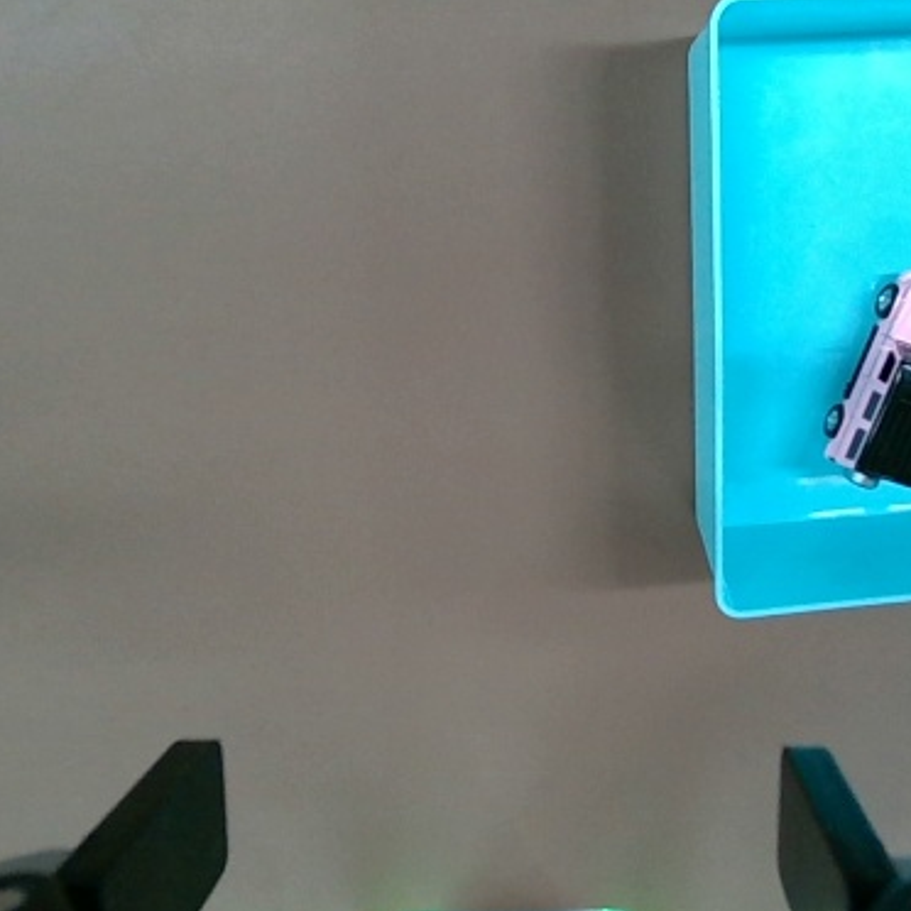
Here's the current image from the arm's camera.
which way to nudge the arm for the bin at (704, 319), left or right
Right, no doubt.
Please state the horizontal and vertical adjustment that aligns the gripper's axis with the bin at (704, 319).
Move the gripper 3.4 inches right and 2.9 inches up.
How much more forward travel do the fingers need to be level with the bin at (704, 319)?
Around 14.7 inches forward.
